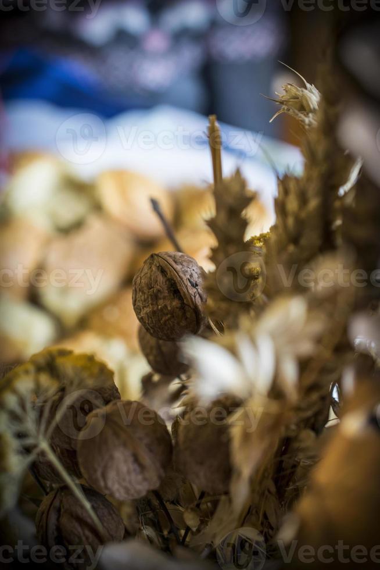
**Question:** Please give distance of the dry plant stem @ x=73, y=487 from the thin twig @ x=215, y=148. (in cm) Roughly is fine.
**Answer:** 15 cm.

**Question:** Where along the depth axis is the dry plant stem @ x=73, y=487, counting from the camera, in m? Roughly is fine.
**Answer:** 0.29 m.

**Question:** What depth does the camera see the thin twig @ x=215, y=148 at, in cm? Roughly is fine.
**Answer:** 33 cm.

